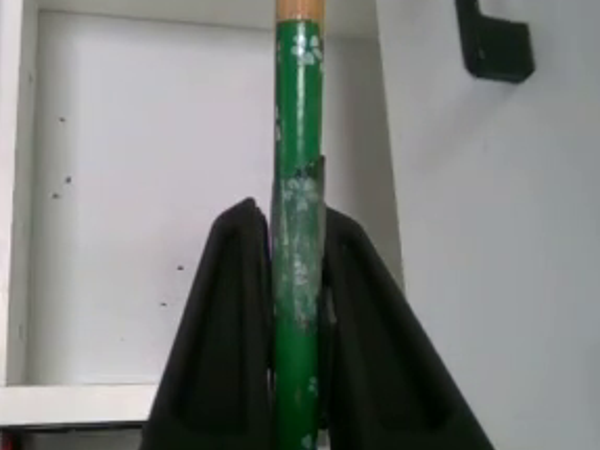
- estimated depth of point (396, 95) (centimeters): 35.7
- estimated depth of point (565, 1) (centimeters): 23.9
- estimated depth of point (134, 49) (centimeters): 51.1
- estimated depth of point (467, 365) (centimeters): 28.9
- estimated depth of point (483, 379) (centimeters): 27.7
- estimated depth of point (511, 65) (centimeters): 25.3
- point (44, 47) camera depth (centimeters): 49.5
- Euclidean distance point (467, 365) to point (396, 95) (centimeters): 14.4
